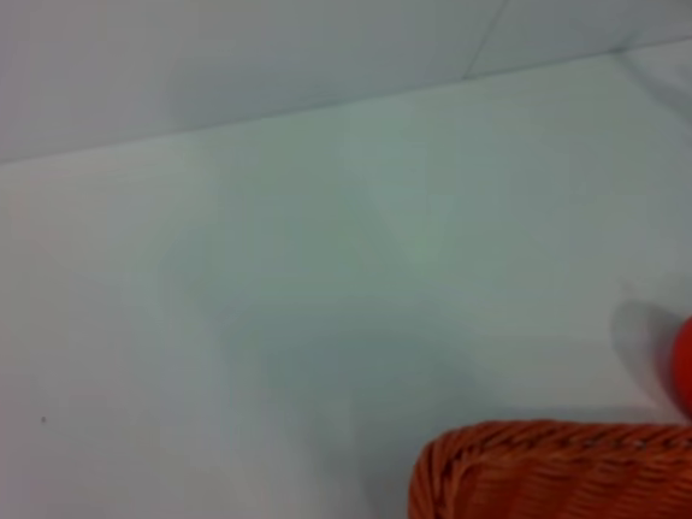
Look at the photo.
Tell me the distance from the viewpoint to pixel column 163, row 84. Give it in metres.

0.401 metres

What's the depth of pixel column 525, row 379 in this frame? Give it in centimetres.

40.0 centimetres

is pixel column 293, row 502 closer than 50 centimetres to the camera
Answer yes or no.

Yes

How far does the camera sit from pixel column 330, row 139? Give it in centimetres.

48.2 centimetres

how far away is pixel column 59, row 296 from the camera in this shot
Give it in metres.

0.344 metres

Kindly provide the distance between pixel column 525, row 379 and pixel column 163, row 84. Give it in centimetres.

25.4 centimetres

